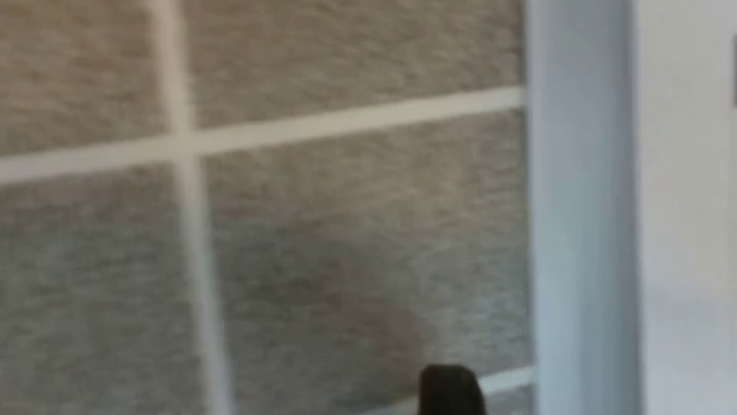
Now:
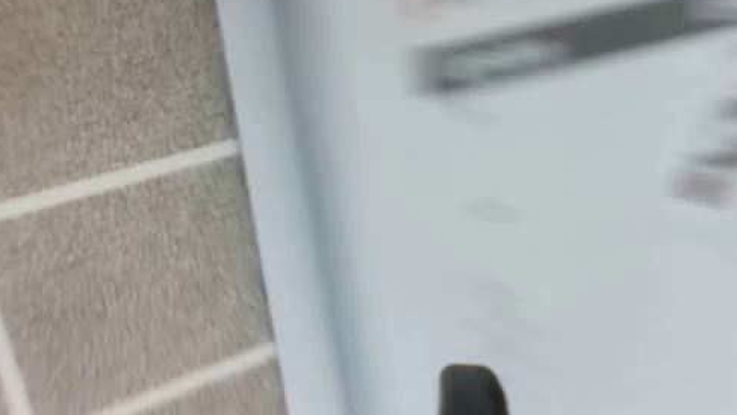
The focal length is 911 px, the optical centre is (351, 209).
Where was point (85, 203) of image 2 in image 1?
[336, 144]
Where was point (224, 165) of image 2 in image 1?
[510, 120]
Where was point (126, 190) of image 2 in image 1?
[388, 134]
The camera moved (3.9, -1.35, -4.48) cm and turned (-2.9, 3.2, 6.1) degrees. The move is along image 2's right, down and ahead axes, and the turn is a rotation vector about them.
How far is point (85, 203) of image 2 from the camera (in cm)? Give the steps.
Match in image 1: (336, 144)
Lens distortion: small
Corrected for the turn = (336, 144) rotated by (2.9, -3.2, -6.1) degrees = (276, 102)
Parallax in x = 276 − 85 = 191 px
Pixels from centre = 276 − 351 = -75 px
Depth = (focal length × move right − pixels from centre × move ahead) ÷ parallax = (911 × 3.9 − (-75) × (-4.48)) ÷ 191 = (3552.9 − 336) ÷ 191 = 3216.9 ÷ 191 = 16.8 cm
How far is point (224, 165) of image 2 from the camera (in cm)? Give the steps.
Match in image 1: (510, 120)
Lens distortion: small
Corrected for the turn = (510, 120) rotated by (2.9, -3.2, -6.1) degrees = (446, 60)
Parallax in x = 446 − 224 = 222 px
Pixels from centre = 446 − 351 = 95 px
Depth = (focal length × move right − pixels from centre × move ahead) ÷ parallax = (911 × 3.9 − 95 × (-4.48)) ÷ 222 = (3552.9 − (-425.6)) ÷ 222 = 3978.5 ÷ 222 = 17.9 cm
